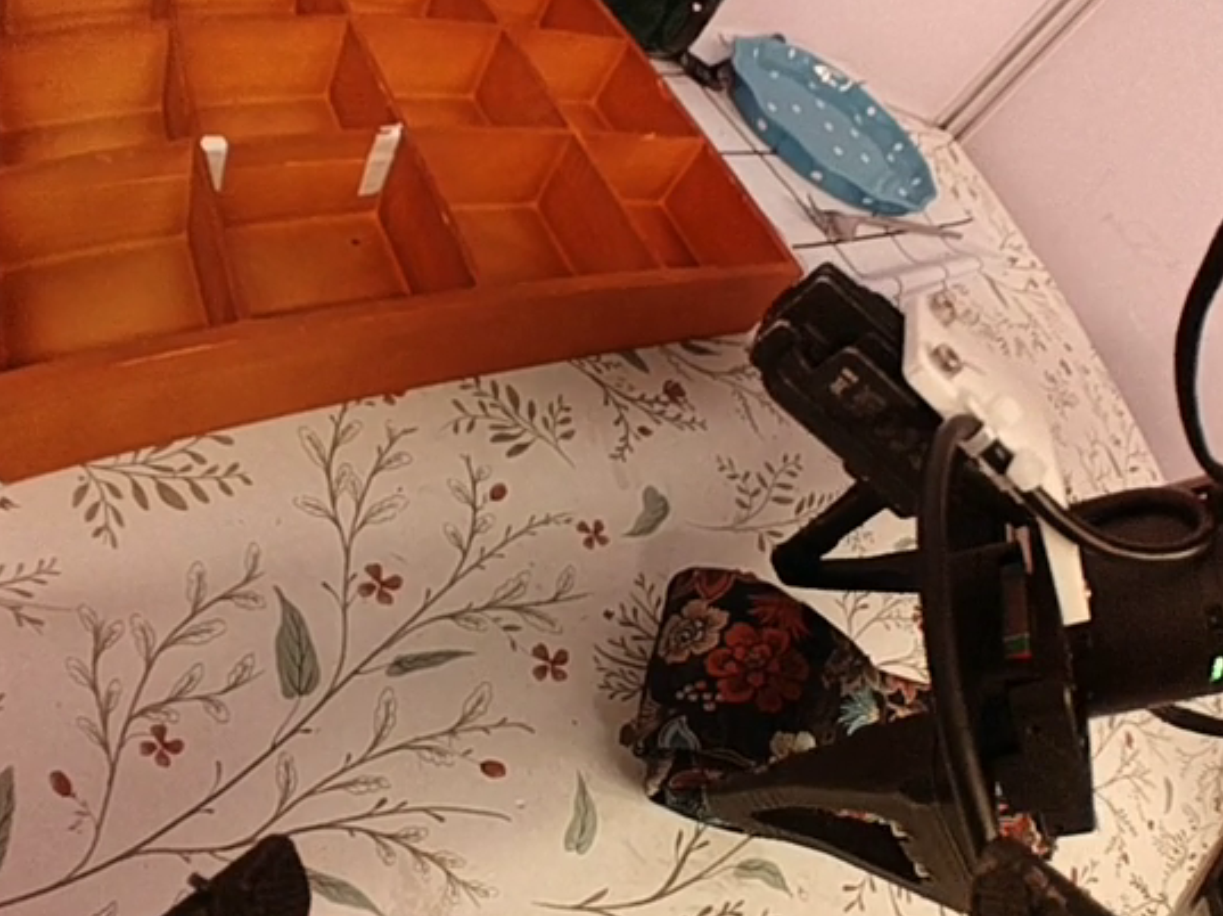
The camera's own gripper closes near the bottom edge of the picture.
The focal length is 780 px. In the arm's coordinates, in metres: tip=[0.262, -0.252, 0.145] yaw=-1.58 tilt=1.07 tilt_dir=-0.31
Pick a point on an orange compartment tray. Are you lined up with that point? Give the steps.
Orange compartment tray: at (272, 187)
Where the gripper would land if lowered straight down: (410, 897)
Offset right in the picture ≈ -0.100 m
Offset up in the picture ≈ 0.232 m
Picture right, in the arm's axes = (cos(yaw), sin(yaw)) = (cos(-1.58), sin(-1.58)) = (-0.009, -1.000)
Picture up, in the arm's axes = (-sin(yaw), cos(yaw)) = (1.000, -0.009)
Move = offset right × picture right + offset up × picture up = -0.100 × (-0.009, -1.000) + 0.232 × (1.000, -0.009) = (0.233, 0.098) m
Target = tip + move = (0.262, -0.252) + (0.233, 0.098) = (0.495, -0.154) m
Distance to move = √(0.233² + 0.098²) = 0.253 m
Lined up (within 0.02 m)? 0.253 ≥ 0.02, so no
